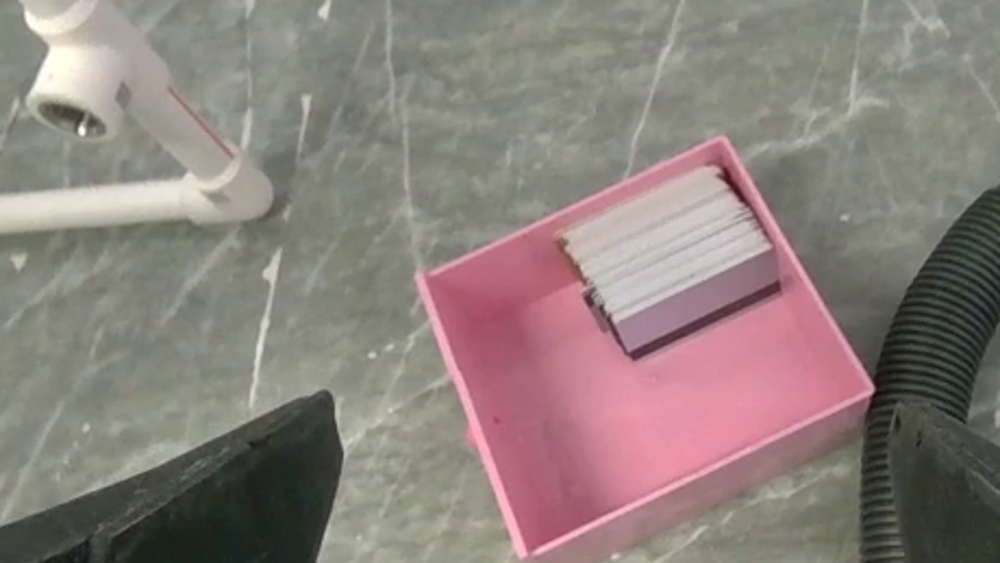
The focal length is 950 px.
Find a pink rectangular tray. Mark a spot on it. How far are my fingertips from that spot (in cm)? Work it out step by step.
Where the fingertips would meet: at (606, 419), depth ≈ 14.9 cm
Pink rectangular tray: at (616, 440), depth ≈ 48.3 cm
Forward = object depth - fingertip depth = 48.3 - 14.9 = 33.4 cm
Right of the fingertips ≈ -0.8 cm
Down from the fingertips ≈ 5.3 cm
Total distance = √(forward² + right² + down²) = √(33.4² + (-0.8)² + 5.3²) = 33.8 cm
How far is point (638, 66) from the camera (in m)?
0.58
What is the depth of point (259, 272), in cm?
56.2
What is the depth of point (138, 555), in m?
0.09
